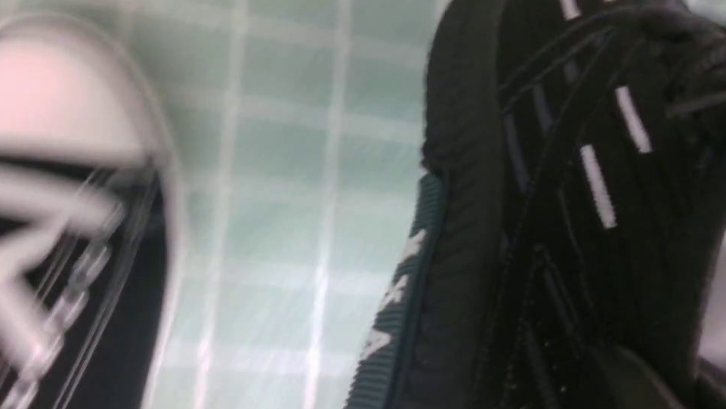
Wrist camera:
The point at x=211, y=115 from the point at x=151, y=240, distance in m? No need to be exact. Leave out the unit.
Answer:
0.07
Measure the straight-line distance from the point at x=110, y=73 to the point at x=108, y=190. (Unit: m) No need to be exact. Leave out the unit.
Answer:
0.05
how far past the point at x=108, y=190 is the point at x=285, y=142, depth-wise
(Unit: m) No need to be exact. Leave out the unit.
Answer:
0.07
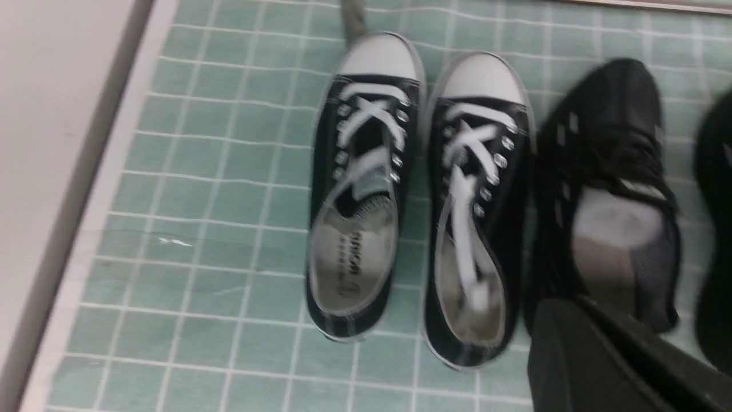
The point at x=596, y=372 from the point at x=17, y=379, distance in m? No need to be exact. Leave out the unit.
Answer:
0.47
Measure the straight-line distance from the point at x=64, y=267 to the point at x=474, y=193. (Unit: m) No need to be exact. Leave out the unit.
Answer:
0.35
